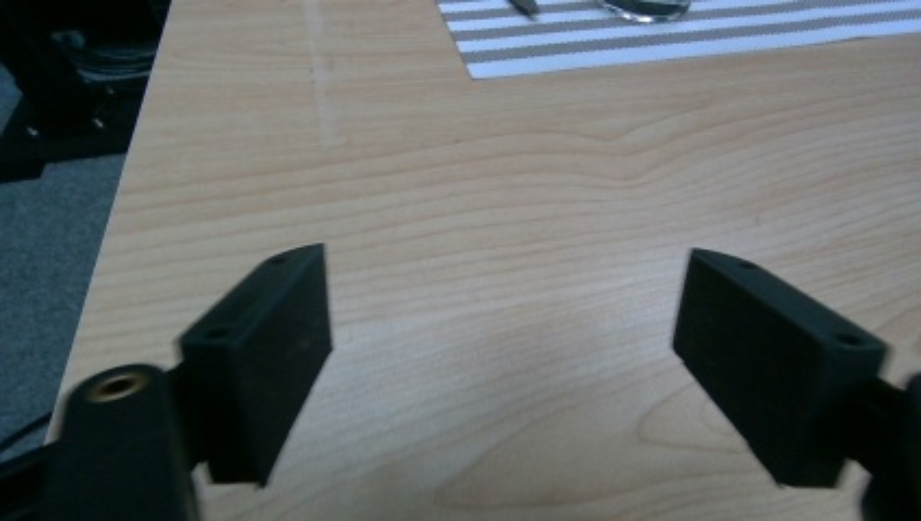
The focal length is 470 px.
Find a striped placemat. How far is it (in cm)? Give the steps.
Location: (576, 37)
Edge pixels: (455, 39), (839, 39)
Size in the image = 839 - 455 = 384 px
Physical size ≈ 22.0 cm
Depth = focal length × physical size / size in the image = 470 × 22.0 / 384 = 26.9 cm
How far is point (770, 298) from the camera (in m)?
0.077
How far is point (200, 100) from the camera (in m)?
0.217
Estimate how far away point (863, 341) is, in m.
0.066
